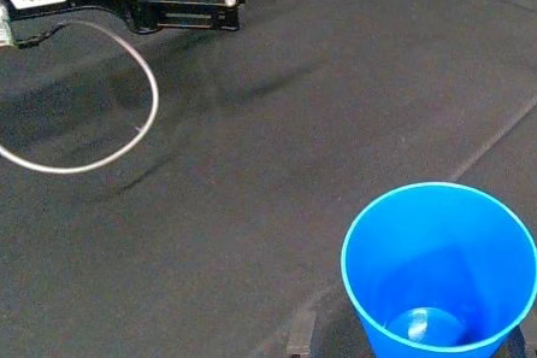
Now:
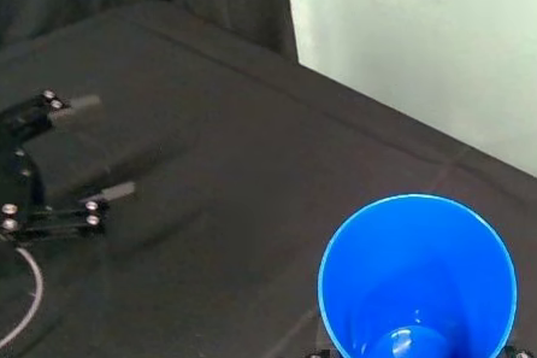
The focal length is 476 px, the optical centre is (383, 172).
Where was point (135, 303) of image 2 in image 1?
[254, 144]
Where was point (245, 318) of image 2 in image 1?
[385, 166]
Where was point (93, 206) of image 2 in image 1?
out of view
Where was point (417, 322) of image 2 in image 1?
moved
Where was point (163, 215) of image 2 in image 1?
[276, 64]
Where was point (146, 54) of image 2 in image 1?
out of view
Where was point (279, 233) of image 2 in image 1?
[414, 86]
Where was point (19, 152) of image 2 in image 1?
out of view
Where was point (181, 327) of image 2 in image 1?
[310, 170]
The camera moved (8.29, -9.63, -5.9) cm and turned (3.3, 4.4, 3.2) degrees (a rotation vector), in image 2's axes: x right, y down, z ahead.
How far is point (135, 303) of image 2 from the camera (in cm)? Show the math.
In image 1: (254, 144)
Lens distortion: small
Without the rotation = (254, 144) rotated by (-3.3, -4.4, -3.2) degrees = (213, 180)
Parallax in y = 180 − 303 = -123 px
Pixels from centre = 180 − 172 = 8 px
Depth = (focal length × move down − pixels from centre × move ahead) / parallax = (476 × (-9.63) − 8 × (-5.9)) / (-123) = (-4583.88 − (-47.2)) / (-123) = -4536.68 / (-123) = 36.9 cm
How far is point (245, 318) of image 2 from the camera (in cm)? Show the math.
In image 1: (385, 166)
Lens distortion: small
Without the rotation = (385, 166) rotated by (-3.3, -4.4, -3.2) degrees = (349, 194)
Parallax in y = 194 − 318 = -124 px
Pixels from centre = 194 − 172 = 22 px
Depth = (focal length × move down − pixels from centre × move ahead) / parallax = (476 × (-9.63) − 22 × (-5.9)) / (-124) = (-4583.88 − (-129.8)) / (-124) = -4454.08 / (-124) = 35.9 cm
